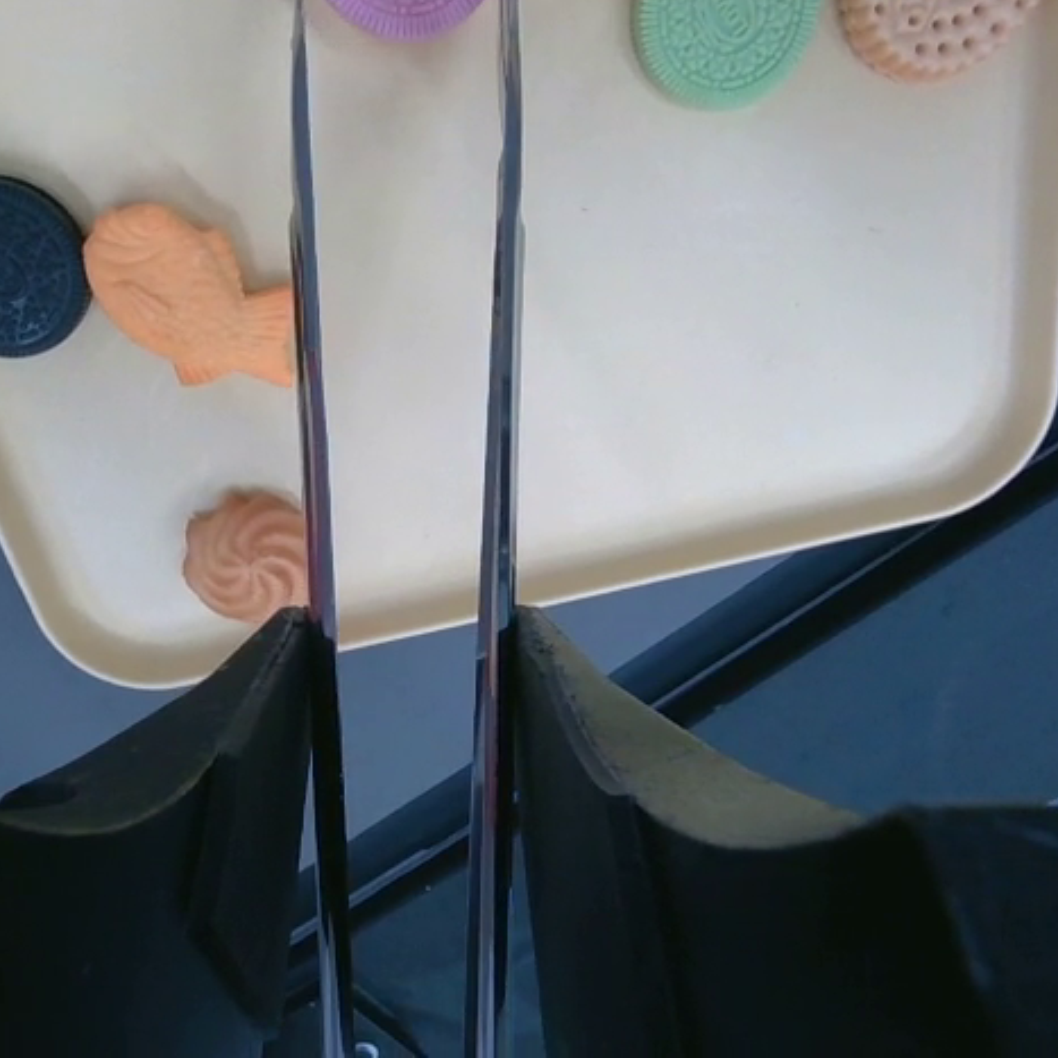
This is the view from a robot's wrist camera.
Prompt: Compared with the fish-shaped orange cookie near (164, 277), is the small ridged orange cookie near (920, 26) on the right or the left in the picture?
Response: Right

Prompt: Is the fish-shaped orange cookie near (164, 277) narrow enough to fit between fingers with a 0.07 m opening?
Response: Yes

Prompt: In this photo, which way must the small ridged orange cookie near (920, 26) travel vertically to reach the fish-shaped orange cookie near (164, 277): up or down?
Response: Down

